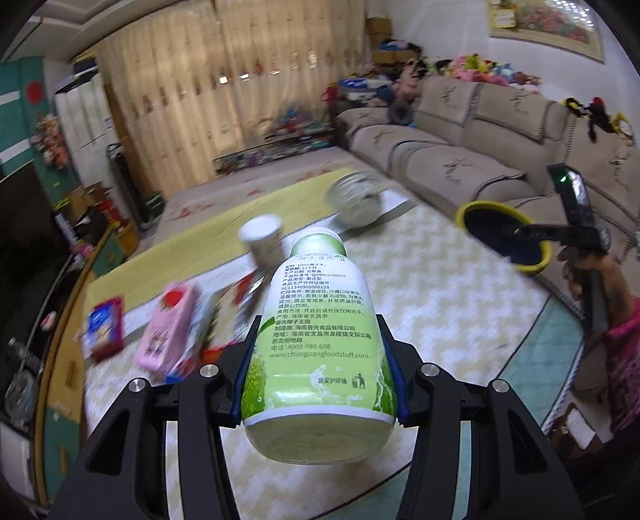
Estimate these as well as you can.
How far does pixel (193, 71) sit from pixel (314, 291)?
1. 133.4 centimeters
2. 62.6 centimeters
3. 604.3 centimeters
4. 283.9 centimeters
4.
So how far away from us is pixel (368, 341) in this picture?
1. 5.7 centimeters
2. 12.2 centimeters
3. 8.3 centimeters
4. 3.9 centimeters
3.
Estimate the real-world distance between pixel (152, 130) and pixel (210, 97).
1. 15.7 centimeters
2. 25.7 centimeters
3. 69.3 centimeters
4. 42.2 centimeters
3.
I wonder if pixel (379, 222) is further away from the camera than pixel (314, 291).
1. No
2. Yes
2.
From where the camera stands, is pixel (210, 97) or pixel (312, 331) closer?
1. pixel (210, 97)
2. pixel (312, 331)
2.
